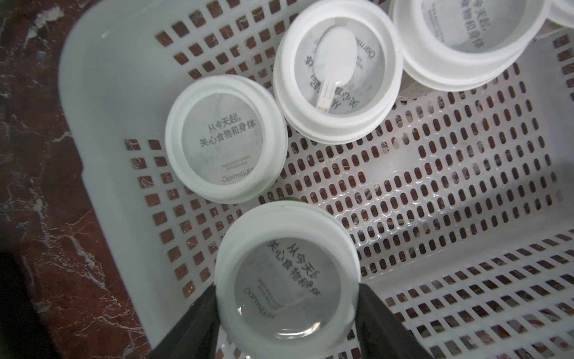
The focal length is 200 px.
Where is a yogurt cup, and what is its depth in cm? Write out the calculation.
Location: (226, 127)
Endpoints: (165, 139), (286, 139)
Apparent span = 286 - 165 = 121 px
Physical span ≈ 6.9 cm
Depth = focal length × physical span / apparent span = 200 × 6.9 / 121 = 11.4 cm
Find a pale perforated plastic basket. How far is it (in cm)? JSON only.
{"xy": [447, 193], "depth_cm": 18.3}
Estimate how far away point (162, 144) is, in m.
0.133
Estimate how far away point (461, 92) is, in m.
0.181
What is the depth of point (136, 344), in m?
0.220
